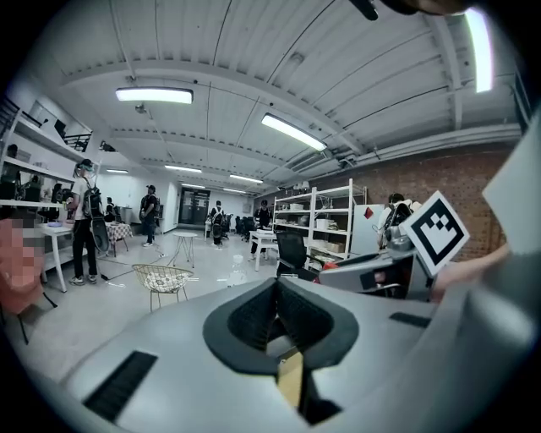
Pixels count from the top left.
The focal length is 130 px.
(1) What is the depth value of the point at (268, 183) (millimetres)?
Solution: Close to 4949 millimetres.
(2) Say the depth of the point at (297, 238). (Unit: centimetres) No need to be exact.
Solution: Looks like 195 centimetres.
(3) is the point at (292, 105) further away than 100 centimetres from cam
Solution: yep
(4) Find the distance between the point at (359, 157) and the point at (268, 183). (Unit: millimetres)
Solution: I get 3351 millimetres.
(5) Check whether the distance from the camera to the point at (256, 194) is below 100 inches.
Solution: nope
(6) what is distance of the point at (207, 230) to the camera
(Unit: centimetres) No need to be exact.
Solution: Its depth is about 495 centimetres.
